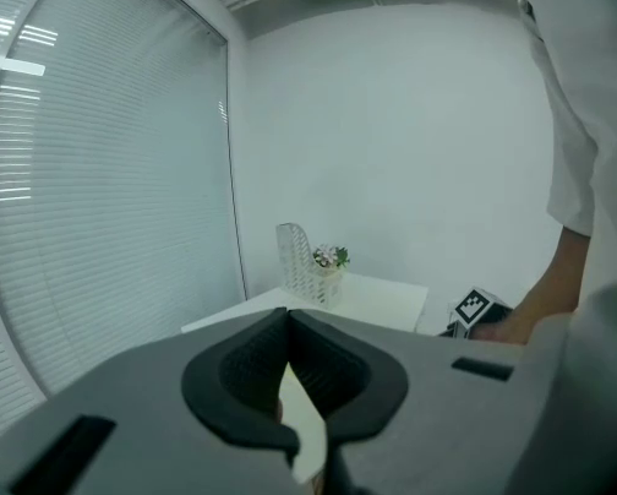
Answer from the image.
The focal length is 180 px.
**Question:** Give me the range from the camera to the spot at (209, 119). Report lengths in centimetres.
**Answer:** 80.9 centimetres

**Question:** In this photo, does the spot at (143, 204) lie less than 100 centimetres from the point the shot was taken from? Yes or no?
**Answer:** yes

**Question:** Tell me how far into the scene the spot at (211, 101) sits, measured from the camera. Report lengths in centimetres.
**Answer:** 79.1 centimetres

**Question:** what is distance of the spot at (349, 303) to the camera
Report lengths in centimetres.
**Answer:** 72.9 centimetres

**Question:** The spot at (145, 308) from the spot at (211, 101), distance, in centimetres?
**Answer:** 113.7 centimetres

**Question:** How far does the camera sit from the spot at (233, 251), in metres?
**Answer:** 1.095 metres

